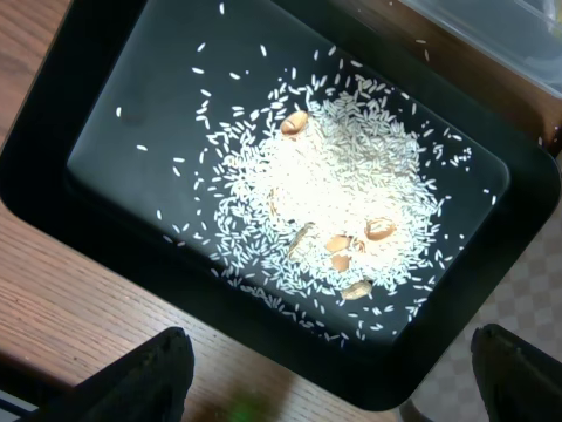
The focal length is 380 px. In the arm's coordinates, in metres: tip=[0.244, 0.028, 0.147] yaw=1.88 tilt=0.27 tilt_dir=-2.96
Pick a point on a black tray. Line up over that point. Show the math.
Black tray: at (88, 192)
Going straight down, the gripper lands at: (319, 220)
Error right in the picture ≈ -0.149 m
Error up in the picture ≈ 0.016 m
Picture right, in the arm's axes = (cos(yaw), sin(yaw)) = (cos(1.88), sin(1.88)) = (-0.304, 0.953)
Picture up, in the arm's axes = (-sin(yaw), cos(yaw)) = (-0.953, -0.304)
Move = error right * picture right + error up * picture up = -0.149 * (-0.304, 0.953) + 0.016 * (-0.953, -0.304) = (0.030, -0.147) m
Target = tip + move = (0.244, 0.028) + (0.030, -0.147) = (0.274, -0.119) m
Distance to move = sqrt(0.030^2 + (-0.147)^2) = 0.150 m
Lined up before the move (within 0.02 m)? 0.150 >= 0.02, so no
